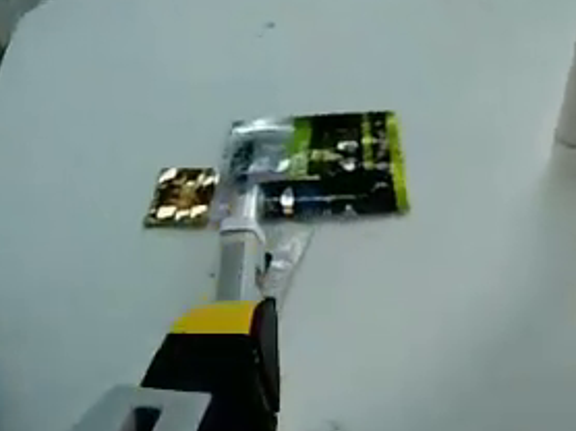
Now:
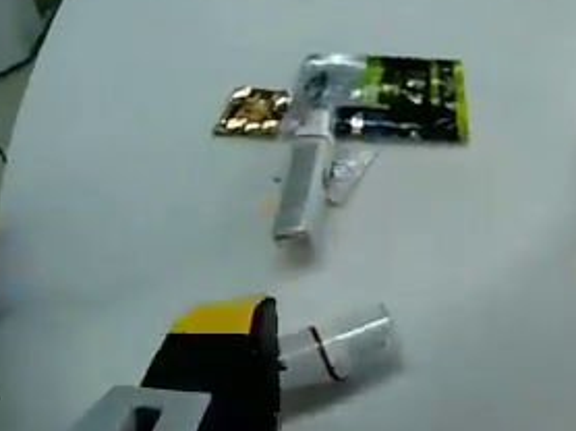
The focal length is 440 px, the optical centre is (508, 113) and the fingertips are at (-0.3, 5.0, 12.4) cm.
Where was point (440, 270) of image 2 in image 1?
[393, 366]
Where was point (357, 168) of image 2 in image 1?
[293, 255]
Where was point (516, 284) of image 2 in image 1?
[478, 372]
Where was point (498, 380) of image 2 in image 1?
out of view
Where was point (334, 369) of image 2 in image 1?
out of view
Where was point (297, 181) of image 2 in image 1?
[228, 283]
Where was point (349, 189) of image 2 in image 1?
[287, 281]
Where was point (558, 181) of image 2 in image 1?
[511, 245]
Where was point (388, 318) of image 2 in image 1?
out of view
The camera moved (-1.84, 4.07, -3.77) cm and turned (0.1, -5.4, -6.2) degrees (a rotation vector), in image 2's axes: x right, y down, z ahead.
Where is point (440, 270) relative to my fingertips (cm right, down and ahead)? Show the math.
Match in image 1: (393, 366)
Lens distortion: too large to triangulate
Depth by eye ≈ 26.0 cm
Right of the camera ≈ -4.2 cm
Down from the camera ≈ 9.8 cm
From the fingertips = (right, down, depth) − fingertips = (-4.2, 9.8, 26.0) − (-0.3, 5.0, 12.4) = (-3.9, 4.8, 13.6) cm
Is that point where the fingertips would close? no
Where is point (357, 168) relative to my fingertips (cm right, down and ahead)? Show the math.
Match in image 1: (293, 255)
Lens distortion: too large to triangulate
Depth by eye ≈ 31.2 cm
Right of the camera ≈ -11.2 cm
Down from the camera ≈ 4.1 cm
From the fingertips = (right, down, depth) − fingertips = (-11.2, 4.1, 31.2) − (-0.3, 5.0, 12.4) = (-10.9, -0.9, 18.8) cm
Is that point where the fingertips would close? no
